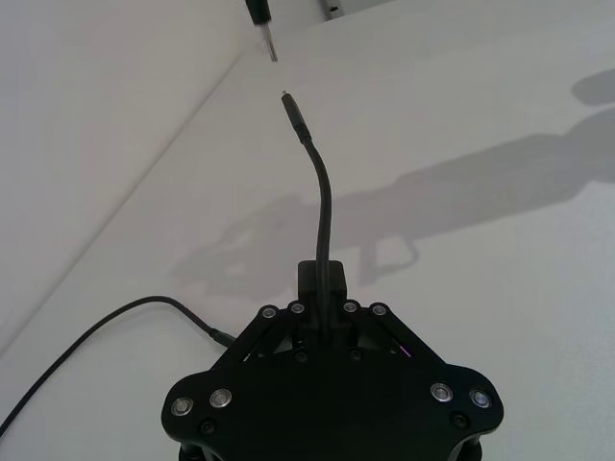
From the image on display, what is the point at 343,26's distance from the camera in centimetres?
70.3

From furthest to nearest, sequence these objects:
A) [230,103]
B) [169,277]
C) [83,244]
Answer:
1. [230,103]
2. [83,244]
3. [169,277]

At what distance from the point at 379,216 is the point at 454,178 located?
0.07 meters

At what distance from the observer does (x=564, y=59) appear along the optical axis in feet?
1.30

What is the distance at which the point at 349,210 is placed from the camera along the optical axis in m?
0.33

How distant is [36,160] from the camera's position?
402 mm

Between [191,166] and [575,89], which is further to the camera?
[191,166]

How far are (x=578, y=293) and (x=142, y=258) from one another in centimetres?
35.9

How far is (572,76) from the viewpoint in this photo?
37.0 cm

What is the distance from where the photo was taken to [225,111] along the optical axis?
589 mm

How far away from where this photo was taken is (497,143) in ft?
1.08

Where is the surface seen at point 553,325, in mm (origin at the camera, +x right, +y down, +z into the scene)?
(139, 52, 210)

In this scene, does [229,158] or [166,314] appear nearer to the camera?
[166,314]

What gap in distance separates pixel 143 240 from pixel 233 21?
21.00 inches

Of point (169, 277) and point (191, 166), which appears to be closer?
point (169, 277)

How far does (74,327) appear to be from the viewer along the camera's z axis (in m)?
0.34

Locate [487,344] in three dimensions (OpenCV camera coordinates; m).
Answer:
(0.103, 0.064, 0.214)

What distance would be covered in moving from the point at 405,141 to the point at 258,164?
168 mm

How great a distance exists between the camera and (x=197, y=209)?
412 millimetres

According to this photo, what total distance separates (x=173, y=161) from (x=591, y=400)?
50.1cm

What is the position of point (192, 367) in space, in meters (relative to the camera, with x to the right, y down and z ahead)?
(-0.081, 0.097, 0.269)

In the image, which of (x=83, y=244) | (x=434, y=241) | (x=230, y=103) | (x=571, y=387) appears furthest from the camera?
(x=230, y=103)

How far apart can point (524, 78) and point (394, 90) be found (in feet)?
0.45
